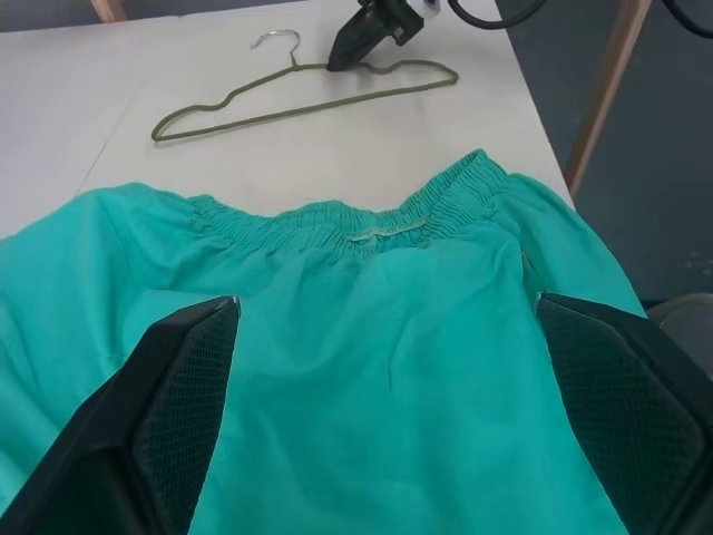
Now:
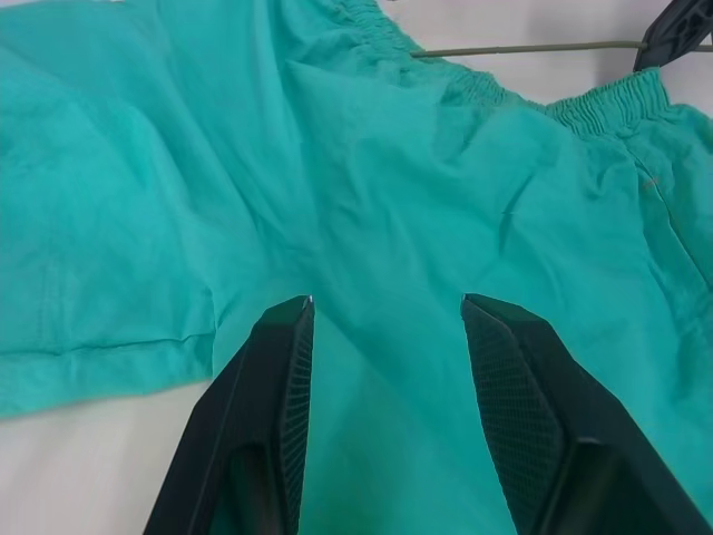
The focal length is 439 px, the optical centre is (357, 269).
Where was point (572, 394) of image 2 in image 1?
on the gripper
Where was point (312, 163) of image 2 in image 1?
hidden
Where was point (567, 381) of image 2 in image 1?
on the gripper
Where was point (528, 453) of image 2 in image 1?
on the gripper
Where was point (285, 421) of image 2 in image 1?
on the gripper
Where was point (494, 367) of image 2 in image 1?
on the gripper
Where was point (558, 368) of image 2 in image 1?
on the gripper
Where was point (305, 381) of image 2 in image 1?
on the gripper
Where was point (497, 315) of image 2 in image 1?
on the gripper
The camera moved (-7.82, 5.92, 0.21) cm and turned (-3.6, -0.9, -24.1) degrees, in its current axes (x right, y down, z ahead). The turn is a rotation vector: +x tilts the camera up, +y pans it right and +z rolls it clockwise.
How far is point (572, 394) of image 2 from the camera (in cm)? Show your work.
Match in image 1: it moves with the camera, so can't triangulate
Depth by eye: about 6.4 cm
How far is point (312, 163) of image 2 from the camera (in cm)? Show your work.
Match in image 1: hidden, so can't triangulate
Depth by eye: about 20.5 cm
